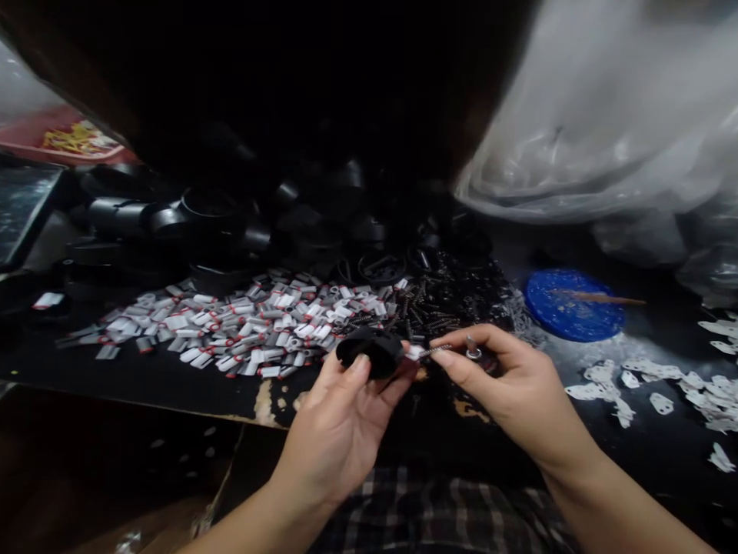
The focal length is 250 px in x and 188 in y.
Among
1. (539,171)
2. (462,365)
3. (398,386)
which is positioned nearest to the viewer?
(462,365)

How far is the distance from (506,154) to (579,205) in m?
0.118

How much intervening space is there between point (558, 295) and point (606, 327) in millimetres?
84

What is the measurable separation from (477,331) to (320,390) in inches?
5.21

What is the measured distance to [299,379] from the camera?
242mm

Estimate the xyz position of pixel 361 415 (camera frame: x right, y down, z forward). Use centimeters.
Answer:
(-0.5, 14.6, 19.6)

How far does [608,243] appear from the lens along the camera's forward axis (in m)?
0.347

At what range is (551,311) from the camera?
0.920 feet

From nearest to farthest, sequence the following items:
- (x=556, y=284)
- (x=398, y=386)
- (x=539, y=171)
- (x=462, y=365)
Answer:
(x=462, y=365)
(x=398, y=386)
(x=539, y=171)
(x=556, y=284)

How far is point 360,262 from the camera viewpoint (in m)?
0.261

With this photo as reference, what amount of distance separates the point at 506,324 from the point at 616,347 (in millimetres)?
148

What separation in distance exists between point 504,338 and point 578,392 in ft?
0.568

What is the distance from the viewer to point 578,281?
31.4 centimetres

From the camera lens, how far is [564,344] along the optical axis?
270mm

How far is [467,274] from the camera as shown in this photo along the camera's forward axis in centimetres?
29.4

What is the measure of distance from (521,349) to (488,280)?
0.514ft

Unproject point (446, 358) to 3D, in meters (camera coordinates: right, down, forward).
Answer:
(0.055, 0.077, 0.171)

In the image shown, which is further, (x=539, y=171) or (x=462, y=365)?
(x=539, y=171)

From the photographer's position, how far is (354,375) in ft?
0.599

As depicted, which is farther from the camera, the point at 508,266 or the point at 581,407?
the point at 508,266

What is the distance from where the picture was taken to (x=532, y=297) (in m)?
0.294

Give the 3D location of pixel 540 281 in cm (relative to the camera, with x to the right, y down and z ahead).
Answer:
(23.2, 0.8, 31.2)

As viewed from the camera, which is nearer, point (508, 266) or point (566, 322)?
point (566, 322)
